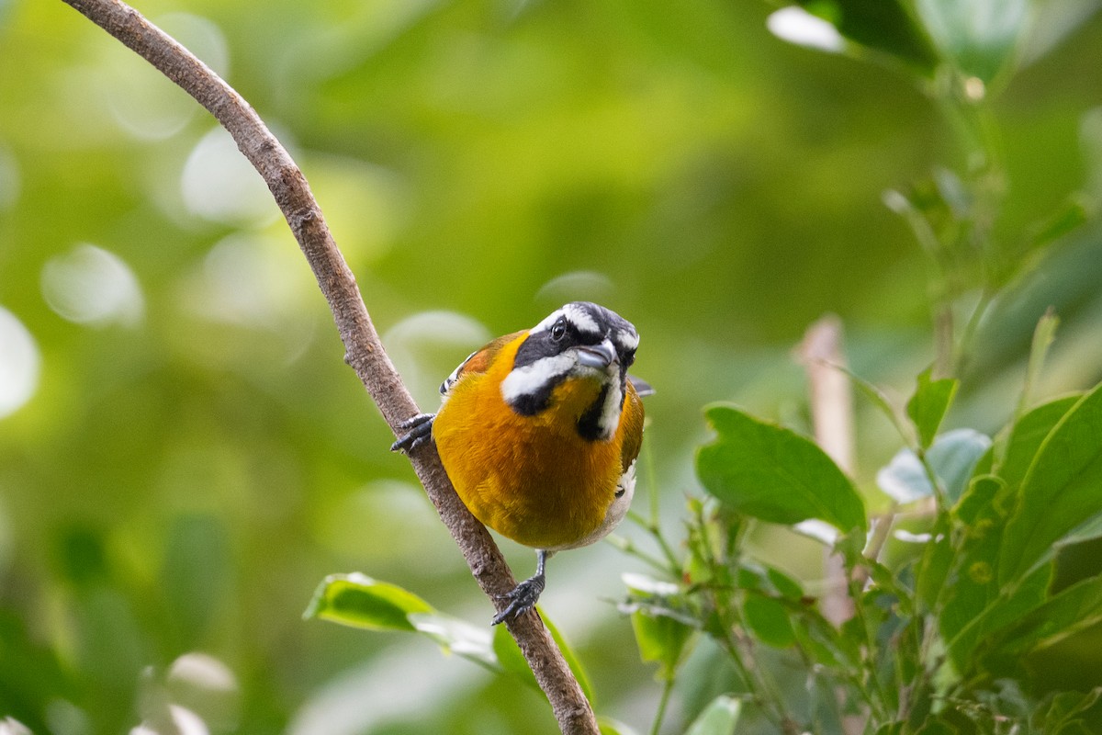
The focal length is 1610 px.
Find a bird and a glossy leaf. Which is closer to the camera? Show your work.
Bird: at (542, 433), depth ≈ 39.9 cm
Glossy leaf: at (396, 615), depth ≈ 34.8 cm
Depths: 34.8 < 39.9
Closer to the camera: glossy leaf
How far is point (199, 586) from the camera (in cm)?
45.8
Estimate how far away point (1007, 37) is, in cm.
37.4
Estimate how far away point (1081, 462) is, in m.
0.30
